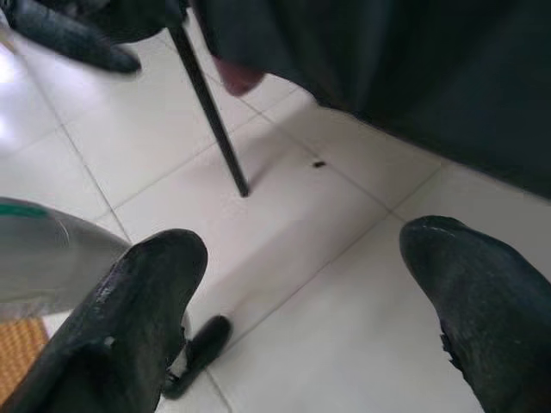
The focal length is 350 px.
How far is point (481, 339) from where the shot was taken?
0.069 m

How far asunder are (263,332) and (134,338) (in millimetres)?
737

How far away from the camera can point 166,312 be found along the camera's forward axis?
0.075 metres

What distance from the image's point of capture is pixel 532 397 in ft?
0.204

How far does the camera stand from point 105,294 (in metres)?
0.065

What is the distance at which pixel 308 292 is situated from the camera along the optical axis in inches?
31.18

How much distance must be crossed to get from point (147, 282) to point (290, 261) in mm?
753

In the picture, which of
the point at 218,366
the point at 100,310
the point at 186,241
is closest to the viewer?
the point at 100,310

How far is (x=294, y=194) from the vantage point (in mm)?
880

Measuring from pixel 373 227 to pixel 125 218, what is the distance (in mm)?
610

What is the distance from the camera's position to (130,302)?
6.7cm

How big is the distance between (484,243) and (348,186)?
81.7 centimetres

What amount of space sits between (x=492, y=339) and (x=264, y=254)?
762mm

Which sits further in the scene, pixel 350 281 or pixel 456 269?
pixel 350 281

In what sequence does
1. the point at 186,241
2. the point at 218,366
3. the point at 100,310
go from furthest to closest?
the point at 218,366 → the point at 186,241 → the point at 100,310

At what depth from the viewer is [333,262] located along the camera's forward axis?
810 mm

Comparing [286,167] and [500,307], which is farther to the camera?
[286,167]

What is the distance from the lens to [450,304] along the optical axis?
80 mm

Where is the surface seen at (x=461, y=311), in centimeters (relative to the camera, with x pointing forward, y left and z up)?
(7.5, -4.0, -2.3)

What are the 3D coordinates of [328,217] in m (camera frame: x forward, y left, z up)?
(0.845, -0.128, -0.035)

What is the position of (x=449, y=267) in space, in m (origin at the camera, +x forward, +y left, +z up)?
(0.081, -0.040, -0.015)

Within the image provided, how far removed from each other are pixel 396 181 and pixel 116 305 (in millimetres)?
878

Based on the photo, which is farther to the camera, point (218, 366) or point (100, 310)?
point (218, 366)
